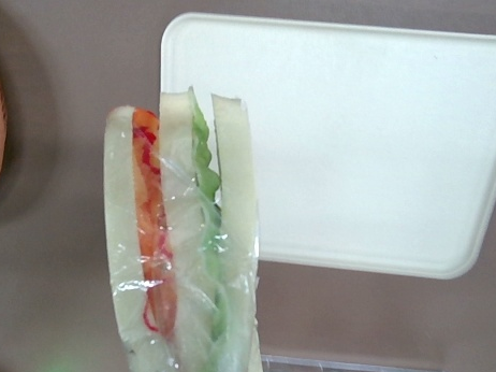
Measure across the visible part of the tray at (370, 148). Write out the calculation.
Physical size ≈ 26.9 cm
Opposite edges: (333, 267), (351, 25)
Size in the image = √((351 - 333)² + (267 - 25)²) = 243 px
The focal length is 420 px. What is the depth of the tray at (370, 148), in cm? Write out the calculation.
Distance from the camera = focal length × physical size / size in the image = 420 × 26.9 / 243 = 46.5 cm
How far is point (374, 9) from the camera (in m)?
0.409
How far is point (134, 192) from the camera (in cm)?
13.1
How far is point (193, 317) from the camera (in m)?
0.121
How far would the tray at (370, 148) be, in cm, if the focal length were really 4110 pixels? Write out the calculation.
Distance from the camera = focal length × physical size / size in the image = 4110 × 26.9 / 243 = 455.0 cm
